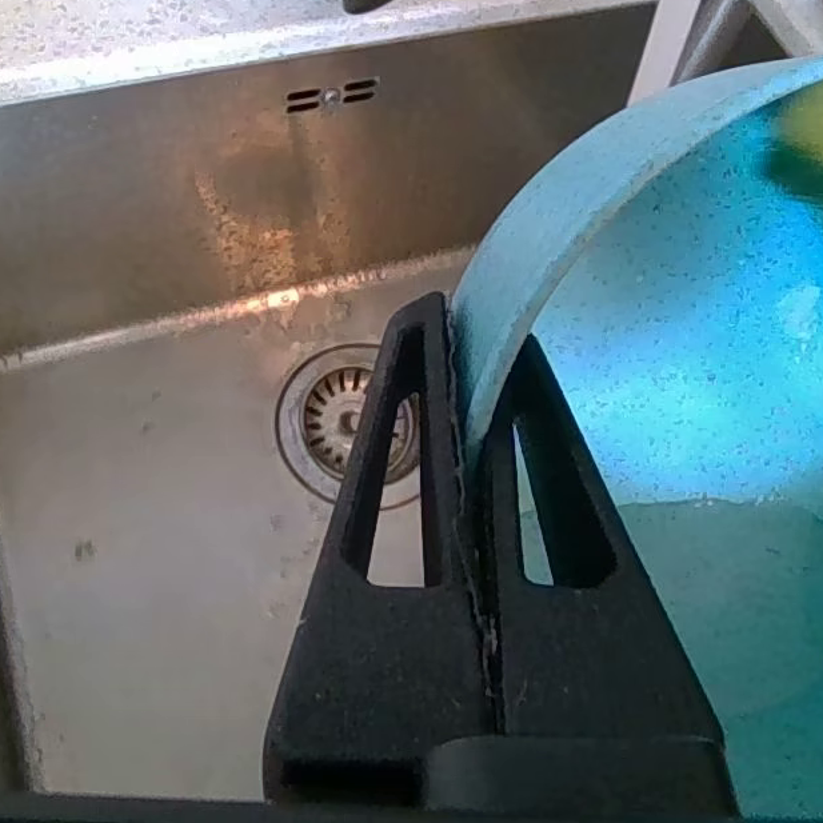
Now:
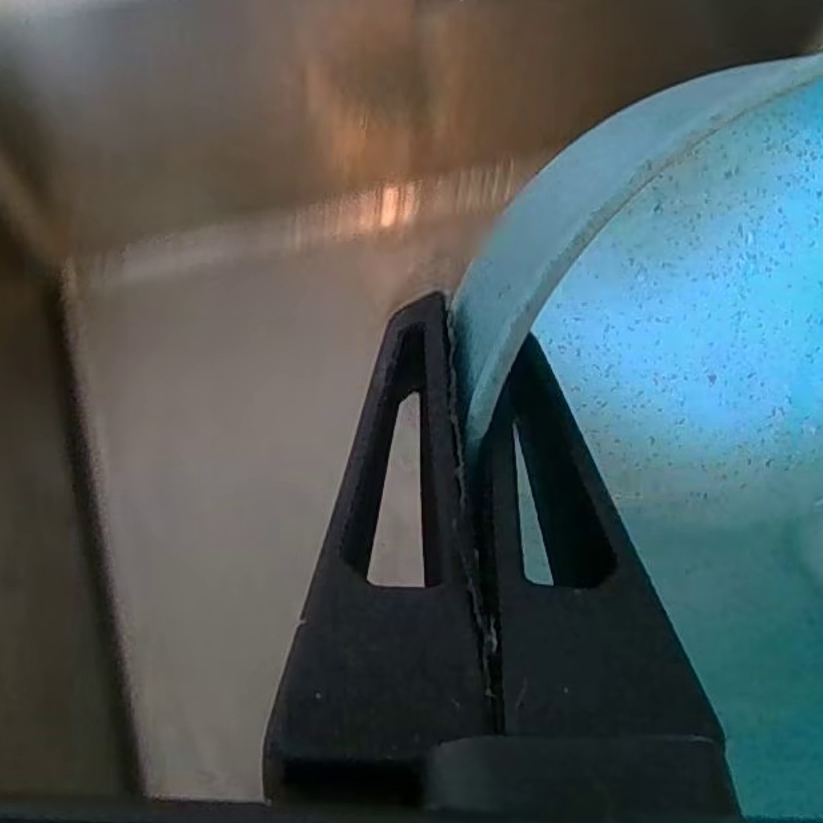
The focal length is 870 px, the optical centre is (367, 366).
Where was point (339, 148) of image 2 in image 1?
[226, 242]
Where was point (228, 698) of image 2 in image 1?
[130, 768]
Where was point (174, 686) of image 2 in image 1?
[75, 761]
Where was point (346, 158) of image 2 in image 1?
[233, 251]
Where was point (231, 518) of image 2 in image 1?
[131, 590]
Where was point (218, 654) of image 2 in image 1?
[119, 725]
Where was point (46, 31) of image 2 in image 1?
out of view
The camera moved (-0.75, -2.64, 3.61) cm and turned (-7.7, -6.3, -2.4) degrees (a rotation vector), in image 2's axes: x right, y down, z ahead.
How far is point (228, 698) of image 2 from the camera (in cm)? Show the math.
In image 1: (130, 768)
Lens distortion: small
Without the rotation = (130, 768) rotated by (7.7, 6.3, 2.4) degrees = (226, 619)
Shift in y = 619 - 698 = -79 px
Pixels from centre = 619 - 366 = 253 px
Depth = (focal length * move down - pixels from centre * move ahead) / shift = (870 * (-2.64) - 253 * 3.61) / (-79) = (-2296.8 - 913.33) / (-79) = -3210.13 / (-79) = 40.6 cm
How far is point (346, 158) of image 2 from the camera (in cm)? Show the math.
In image 1: (233, 251)
Lens distortion: small
Without the rotation = (233, 251) rotated by (7.7, 6.3, 2.4) degrees = (335, 127)
Shift in y = 127 - 158 = -31 px
Pixels from centre = 127 - 366 = -239 px
Depth = (focal length * move down - pixels from centre * move ahead) / shift = (870 * (-2.64) - (-239) * 3.61) / (-31) = (-2296.8 - (-862.79)) / (-31) = -1434.01 / (-31) = 46.3 cm
